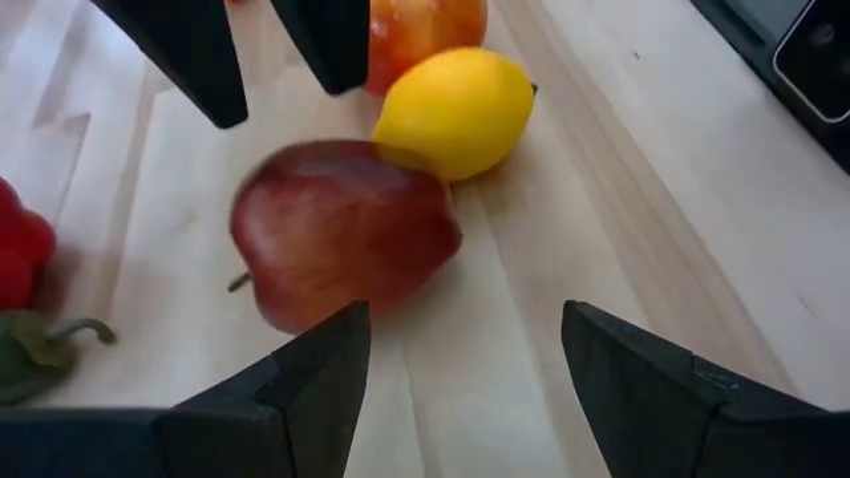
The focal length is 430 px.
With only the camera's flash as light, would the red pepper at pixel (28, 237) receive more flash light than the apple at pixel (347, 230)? no
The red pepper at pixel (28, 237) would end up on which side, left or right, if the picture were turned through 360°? left
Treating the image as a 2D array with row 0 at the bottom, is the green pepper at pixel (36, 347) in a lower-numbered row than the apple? yes
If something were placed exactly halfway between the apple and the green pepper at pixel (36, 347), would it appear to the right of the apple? no
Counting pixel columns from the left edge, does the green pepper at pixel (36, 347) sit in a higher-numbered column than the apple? no
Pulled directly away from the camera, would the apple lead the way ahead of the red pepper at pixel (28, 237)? no
